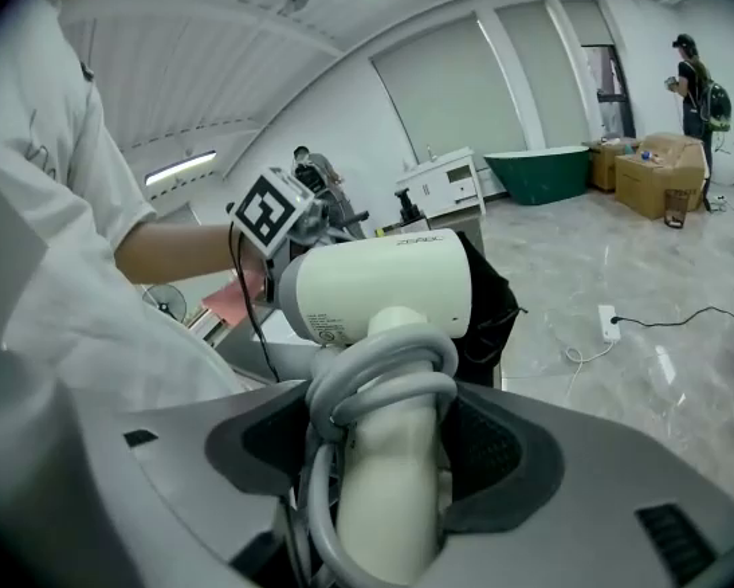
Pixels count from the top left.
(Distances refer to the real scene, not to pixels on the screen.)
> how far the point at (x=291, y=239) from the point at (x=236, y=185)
554 cm
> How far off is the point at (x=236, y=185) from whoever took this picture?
408 cm
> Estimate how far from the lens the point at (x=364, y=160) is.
282 cm
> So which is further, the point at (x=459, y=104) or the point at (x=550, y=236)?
the point at (x=459, y=104)
